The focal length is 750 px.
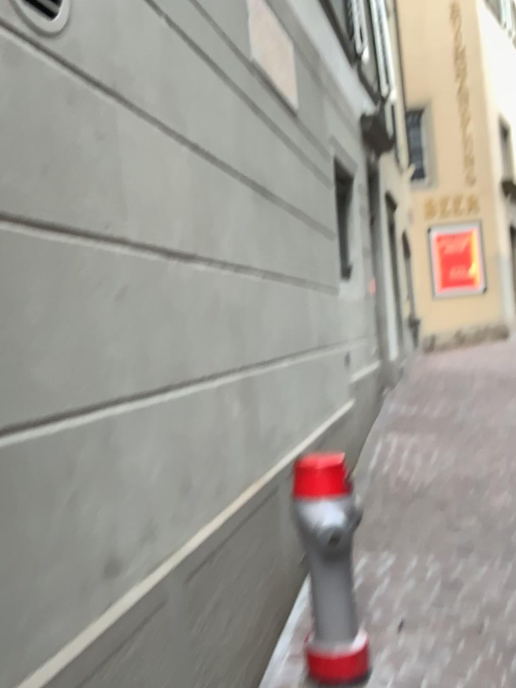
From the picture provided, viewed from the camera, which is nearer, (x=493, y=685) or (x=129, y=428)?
(x=129, y=428)

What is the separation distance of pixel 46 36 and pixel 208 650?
5.78ft

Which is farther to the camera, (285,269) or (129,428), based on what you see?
(285,269)

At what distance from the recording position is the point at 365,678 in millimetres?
2685

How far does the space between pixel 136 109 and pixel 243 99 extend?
4.72 ft

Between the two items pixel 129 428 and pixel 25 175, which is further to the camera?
pixel 129 428

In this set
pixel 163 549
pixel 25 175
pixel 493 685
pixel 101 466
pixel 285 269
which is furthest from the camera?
pixel 285 269

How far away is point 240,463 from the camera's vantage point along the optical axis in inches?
114

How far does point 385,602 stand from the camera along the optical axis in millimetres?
3271

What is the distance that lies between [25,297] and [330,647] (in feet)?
5.80

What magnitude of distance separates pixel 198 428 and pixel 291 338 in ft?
5.23

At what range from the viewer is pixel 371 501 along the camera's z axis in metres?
4.68

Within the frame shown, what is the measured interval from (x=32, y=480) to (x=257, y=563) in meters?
1.58

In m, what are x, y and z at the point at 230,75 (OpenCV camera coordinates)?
(-0.13, -1.20, 3.30)

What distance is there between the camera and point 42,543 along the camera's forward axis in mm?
1479

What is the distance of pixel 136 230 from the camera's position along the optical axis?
2.11 m

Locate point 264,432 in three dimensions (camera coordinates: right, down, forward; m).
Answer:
(0.03, 0.38, 3.27)

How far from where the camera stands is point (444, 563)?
367 cm

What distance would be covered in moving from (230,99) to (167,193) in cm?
107

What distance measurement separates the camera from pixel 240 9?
3.61 m

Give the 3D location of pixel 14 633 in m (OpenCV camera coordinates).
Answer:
(-0.44, 0.52, 1.37)

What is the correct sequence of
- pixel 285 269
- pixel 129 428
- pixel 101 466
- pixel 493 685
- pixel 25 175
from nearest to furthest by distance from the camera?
pixel 25 175 < pixel 101 466 < pixel 129 428 < pixel 493 685 < pixel 285 269

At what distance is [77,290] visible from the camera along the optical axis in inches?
68.3
